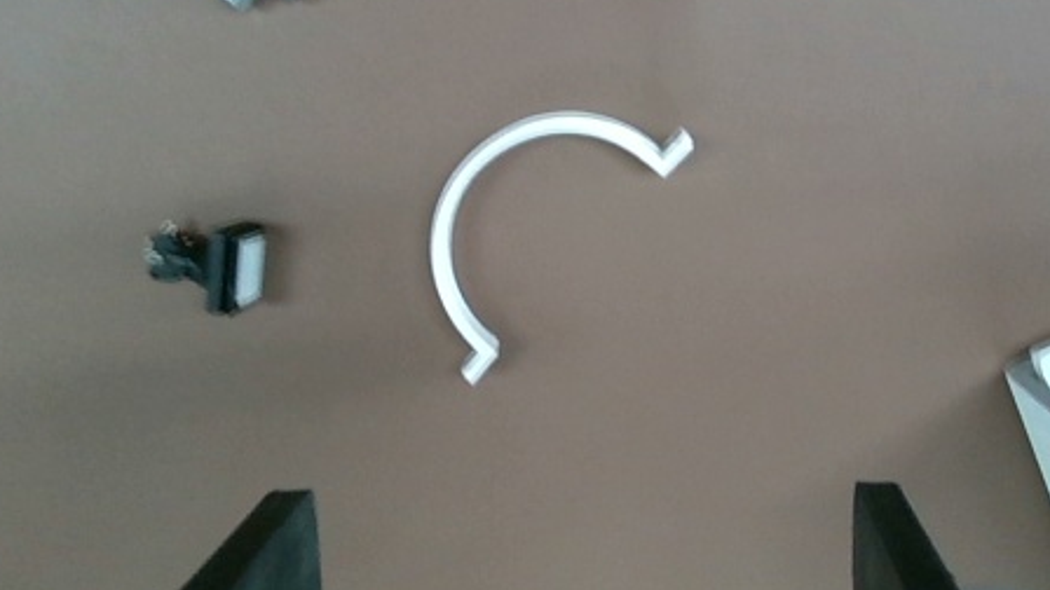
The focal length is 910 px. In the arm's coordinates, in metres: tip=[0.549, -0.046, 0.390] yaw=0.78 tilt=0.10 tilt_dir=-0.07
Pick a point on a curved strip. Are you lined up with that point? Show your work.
Curved strip: at (465, 181)
Spot straight below the gripper: (587, 159)
Gap right in the image ≈ -0.073 m
Gap up in the image ≈ -0.010 m
Image right, in the arm's axes = (cos(yaw), sin(yaw)) = (cos(0.78), sin(0.78)) = (0.711, 0.703)
Image up, in the arm's axes = (-sin(yaw), cos(yaw)) = (-0.703, 0.711)
Move = gap right × image right + gap up × image up = -0.073 × (0.711, 0.703) + (-0.010) × (-0.703, 0.711) = (-0.045, -0.058) m
Goal = tip + move = (0.549, -0.046) + (-0.045, -0.058) = (0.504, -0.104) m
Length of the move = √((-0.045)² + (-0.058)²) = 0.073 m
Lined up (within 0.02 m)? 0.073 ≥ 0.02, so no
